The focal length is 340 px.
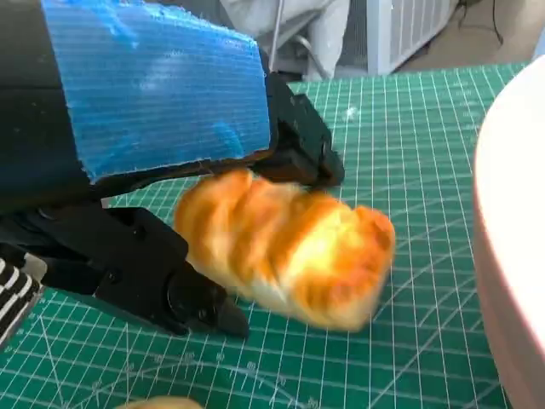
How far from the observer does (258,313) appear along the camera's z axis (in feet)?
0.56

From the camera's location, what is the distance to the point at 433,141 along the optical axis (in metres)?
0.23

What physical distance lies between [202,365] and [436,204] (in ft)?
0.51

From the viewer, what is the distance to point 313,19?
45.14 inches

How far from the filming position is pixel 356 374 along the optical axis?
14.1cm

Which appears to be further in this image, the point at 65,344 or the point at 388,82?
the point at 388,82

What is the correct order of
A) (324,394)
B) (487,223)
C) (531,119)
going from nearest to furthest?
(487,223)
(531,119)
(324,394)

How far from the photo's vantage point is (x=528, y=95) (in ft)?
0.30

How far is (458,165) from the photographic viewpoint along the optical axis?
0.21 metres

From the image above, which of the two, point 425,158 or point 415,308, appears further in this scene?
point 425,158

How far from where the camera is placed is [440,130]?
238mm

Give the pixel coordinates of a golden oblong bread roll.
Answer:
(286,247)

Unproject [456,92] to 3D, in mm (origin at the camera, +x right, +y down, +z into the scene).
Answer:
(148, -91, 265)

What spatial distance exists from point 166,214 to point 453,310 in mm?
183

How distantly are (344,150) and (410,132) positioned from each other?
5.0 centimetres

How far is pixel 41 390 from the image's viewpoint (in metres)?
0.16

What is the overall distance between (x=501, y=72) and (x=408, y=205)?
170 millimetres

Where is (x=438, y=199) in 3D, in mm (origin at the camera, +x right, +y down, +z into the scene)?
(99, -4, 196)
